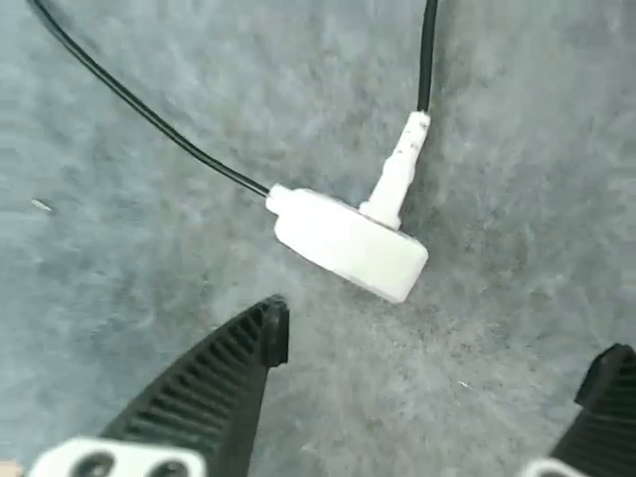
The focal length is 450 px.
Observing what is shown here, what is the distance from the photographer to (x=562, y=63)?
0.502ft

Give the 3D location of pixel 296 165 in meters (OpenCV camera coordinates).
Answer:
(-0.012, -0.028, 0.168)

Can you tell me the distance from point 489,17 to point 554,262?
89 mm

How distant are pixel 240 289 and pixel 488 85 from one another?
0.390 feet

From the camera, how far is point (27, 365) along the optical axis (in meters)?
0.20

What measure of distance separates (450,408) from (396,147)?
0.10 metres

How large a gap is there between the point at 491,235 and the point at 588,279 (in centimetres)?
3.9

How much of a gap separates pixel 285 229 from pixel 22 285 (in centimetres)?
12.3

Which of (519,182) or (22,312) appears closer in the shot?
(519,182)

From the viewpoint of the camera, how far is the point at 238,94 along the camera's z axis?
166 mm

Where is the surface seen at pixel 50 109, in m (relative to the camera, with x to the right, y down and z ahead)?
(-0.108, -0.050, 0.175)

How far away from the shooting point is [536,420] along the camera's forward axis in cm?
17.6

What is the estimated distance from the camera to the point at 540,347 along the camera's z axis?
0.560 feet

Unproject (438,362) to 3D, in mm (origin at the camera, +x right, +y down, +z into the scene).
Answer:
(43, 48, 176)

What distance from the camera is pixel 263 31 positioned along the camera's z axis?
0.528 feet

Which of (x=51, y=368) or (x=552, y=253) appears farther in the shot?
(x=51, y=368)

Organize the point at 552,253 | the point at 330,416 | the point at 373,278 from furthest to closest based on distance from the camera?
the point at 330,416
the point at 552,253
the point at 373,278

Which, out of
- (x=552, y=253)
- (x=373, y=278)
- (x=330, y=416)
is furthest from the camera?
(x=330, y=416)

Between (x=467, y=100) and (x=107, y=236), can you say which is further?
(x=107, y=236)

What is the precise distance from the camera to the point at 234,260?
177mm

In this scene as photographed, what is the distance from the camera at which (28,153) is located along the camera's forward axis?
17.9cm

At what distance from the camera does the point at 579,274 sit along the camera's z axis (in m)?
0.17

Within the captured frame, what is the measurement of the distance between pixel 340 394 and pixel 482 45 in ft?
0.46
